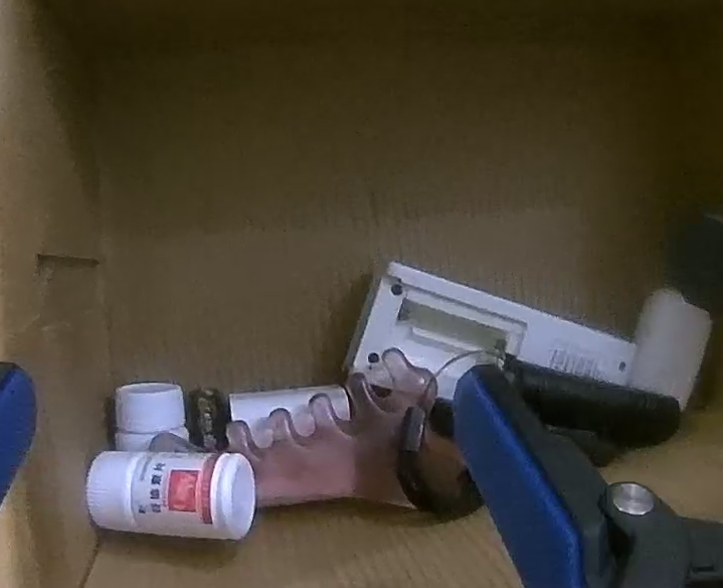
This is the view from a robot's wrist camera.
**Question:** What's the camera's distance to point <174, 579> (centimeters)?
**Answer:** 16.3 cm

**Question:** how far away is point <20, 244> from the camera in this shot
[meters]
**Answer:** 0.129 m

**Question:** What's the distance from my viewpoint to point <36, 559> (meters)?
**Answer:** 0.123 m

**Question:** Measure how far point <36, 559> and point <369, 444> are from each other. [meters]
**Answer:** 0.114 m

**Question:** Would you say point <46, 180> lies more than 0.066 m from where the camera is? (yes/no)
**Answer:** yes

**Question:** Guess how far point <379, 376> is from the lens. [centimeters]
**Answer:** 21.6 cm

